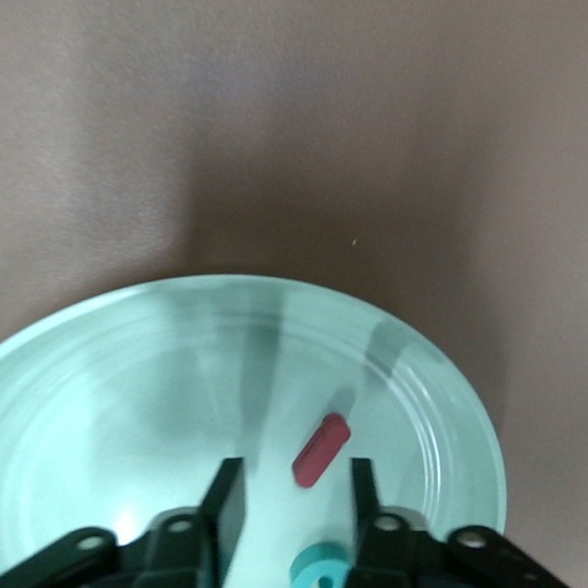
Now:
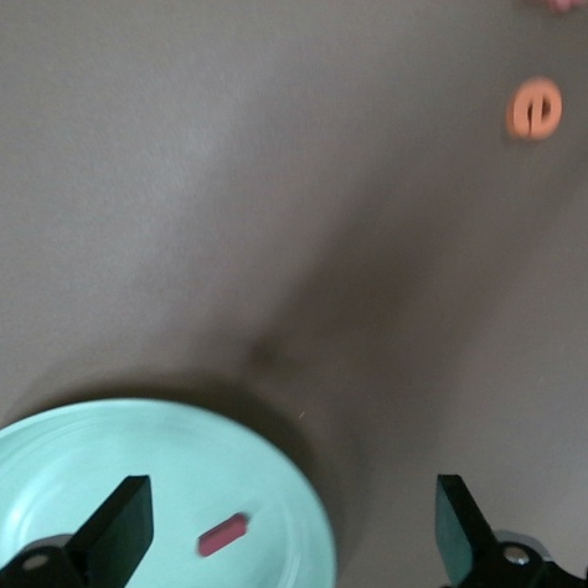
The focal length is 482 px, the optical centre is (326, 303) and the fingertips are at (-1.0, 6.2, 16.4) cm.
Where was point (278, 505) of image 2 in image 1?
[377, 380]
